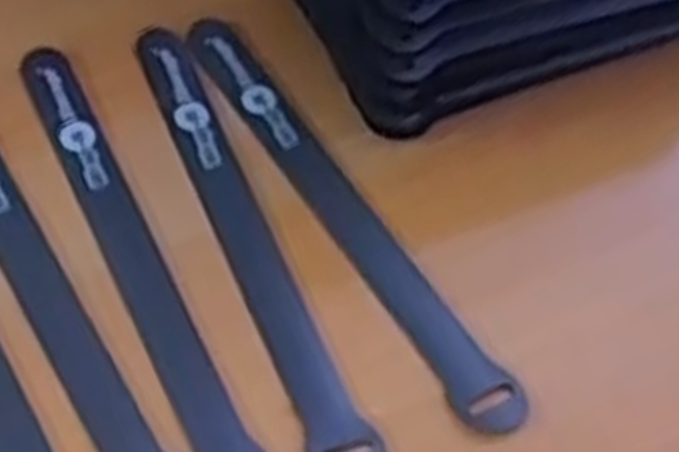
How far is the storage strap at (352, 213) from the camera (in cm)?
49.9
